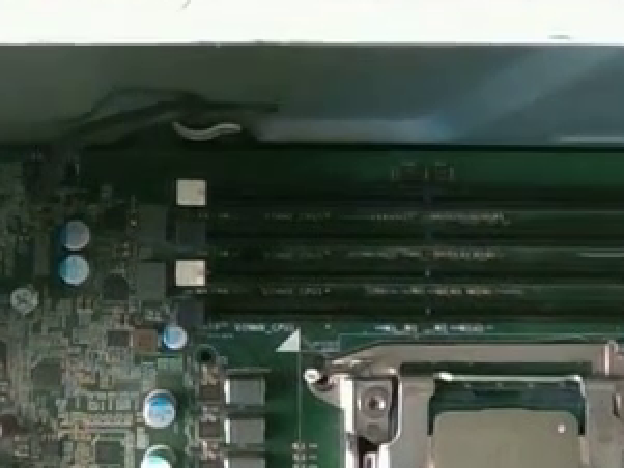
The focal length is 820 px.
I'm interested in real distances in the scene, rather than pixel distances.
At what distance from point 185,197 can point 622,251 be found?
0.120 m

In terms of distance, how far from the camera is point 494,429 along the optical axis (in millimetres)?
221

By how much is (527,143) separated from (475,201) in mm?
21

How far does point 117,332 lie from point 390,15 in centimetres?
16.0

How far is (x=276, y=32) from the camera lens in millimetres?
77

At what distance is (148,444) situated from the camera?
0.718 ft

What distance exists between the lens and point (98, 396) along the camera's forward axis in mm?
218

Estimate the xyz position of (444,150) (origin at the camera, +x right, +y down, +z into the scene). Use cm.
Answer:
(3.6, -2.3, 23.0)

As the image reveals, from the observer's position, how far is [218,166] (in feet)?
0.732

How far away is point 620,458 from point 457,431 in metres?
0.045

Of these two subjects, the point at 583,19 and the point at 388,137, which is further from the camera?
the point at 388,137

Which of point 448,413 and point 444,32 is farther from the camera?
point 448,413

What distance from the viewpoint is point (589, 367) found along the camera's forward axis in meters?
0.230

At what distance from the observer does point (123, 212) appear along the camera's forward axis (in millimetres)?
220

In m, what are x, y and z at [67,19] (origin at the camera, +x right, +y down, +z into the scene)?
(-0.023, -0.020, 0.075)

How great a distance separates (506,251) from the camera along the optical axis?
230 millimetres

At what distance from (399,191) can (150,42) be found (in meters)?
0.156

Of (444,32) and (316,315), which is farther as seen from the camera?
(316,315)

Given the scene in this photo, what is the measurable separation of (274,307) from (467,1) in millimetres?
152

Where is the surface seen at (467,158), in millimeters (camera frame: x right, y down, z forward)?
(42, -21, 231)

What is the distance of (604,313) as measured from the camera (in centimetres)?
23.2
